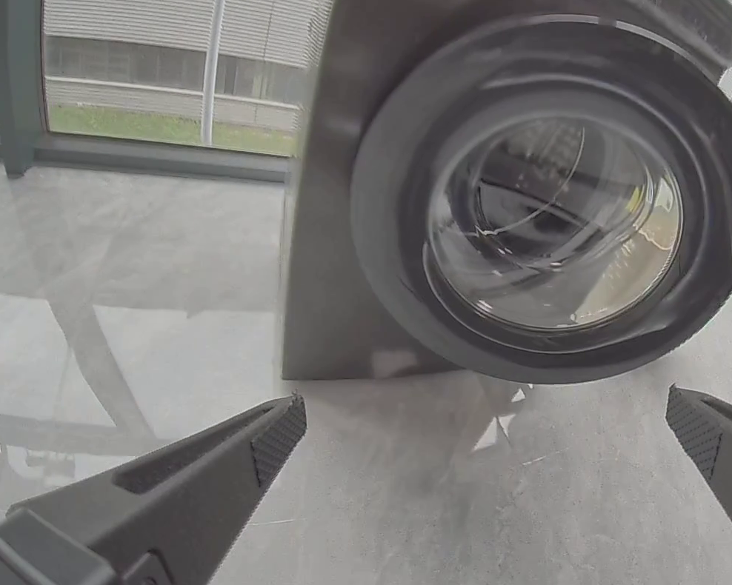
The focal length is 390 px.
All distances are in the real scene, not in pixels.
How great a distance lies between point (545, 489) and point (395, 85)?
28.53 inches

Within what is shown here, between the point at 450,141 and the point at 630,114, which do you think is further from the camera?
the point at 450,141

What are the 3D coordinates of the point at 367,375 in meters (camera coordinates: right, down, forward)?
(-0.001, 0.160, 0.760)

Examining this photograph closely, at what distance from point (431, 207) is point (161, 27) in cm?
96.9

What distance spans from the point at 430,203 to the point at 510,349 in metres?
0.23

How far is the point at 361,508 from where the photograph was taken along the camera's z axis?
605 mm

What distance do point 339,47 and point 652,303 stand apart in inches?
18.14

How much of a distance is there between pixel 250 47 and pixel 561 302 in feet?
3.38

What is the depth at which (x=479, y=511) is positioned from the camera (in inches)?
24.34

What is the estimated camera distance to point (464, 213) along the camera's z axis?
0.51 m

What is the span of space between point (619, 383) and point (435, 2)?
963 mm

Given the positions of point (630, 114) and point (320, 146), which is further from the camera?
point (320, 146)

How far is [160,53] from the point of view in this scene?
91.1 cm

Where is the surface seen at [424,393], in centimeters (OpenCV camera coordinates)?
(11.1, 20.5, 77.8)

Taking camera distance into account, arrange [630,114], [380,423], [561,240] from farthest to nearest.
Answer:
[380,423] > [561,240] > [630,114]

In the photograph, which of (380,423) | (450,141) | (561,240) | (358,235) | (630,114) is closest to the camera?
(630,114)

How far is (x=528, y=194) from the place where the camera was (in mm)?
501

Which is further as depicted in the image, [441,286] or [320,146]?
[441,286]

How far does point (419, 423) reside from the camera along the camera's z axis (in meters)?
0.73

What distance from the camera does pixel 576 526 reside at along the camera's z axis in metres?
0.60

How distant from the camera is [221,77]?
0.99 m

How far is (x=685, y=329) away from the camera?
0.36 metres

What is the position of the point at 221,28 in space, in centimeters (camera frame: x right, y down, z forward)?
(-43.1, -67.2, 88.9)
